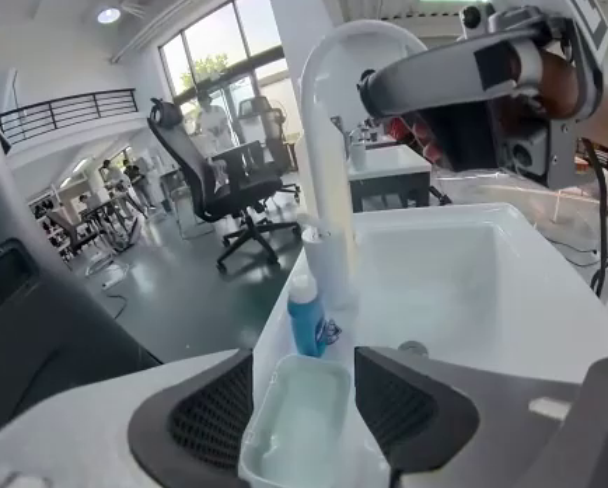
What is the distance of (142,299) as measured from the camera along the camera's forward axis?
4.495ft

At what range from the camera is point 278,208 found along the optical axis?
2462mm

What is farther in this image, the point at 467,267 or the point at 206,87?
the point at 206,87

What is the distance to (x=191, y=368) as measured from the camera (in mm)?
68

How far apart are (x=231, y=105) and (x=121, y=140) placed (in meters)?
2.873

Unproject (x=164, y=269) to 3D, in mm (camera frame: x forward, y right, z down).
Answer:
(1674, -1244, 230)

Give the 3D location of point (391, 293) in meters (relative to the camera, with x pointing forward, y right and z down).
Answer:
(0.453, 0.199, 0.113)

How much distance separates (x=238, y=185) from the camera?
3.714ft

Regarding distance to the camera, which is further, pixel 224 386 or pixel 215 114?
pixel 215 114

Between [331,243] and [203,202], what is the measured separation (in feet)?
3.700

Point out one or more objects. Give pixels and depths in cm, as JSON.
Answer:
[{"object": "small translucent plastic tub", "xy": [300, 442], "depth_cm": 15.0}]

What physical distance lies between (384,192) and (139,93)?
6.645 meters

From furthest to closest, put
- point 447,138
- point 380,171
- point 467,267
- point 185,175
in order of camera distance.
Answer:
point 185,175, point 380,171, point 467,267, point 447,138

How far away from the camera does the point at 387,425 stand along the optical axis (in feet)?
0.203

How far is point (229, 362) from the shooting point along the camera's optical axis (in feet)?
0.251

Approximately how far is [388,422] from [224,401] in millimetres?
62

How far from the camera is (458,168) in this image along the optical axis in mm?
129

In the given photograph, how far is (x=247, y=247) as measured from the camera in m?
1.636
